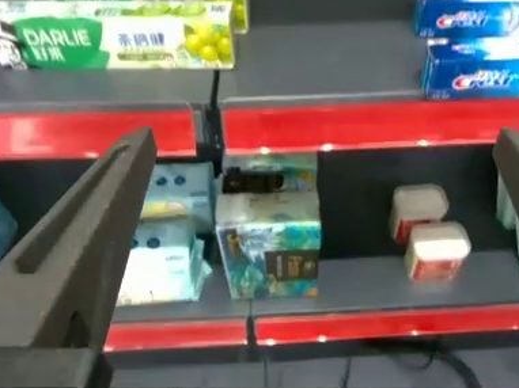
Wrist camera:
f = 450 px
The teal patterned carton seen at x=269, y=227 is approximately 5.0 in in width.
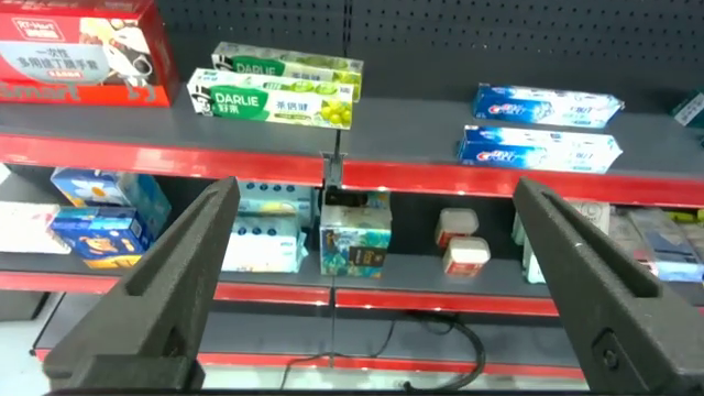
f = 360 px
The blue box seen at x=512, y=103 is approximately 1.9 in in width.
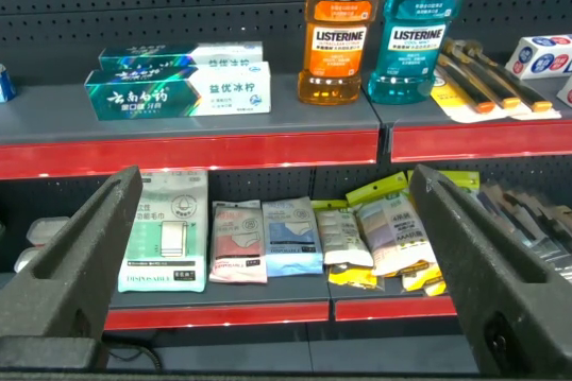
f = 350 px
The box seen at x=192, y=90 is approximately 2.1 in in width.
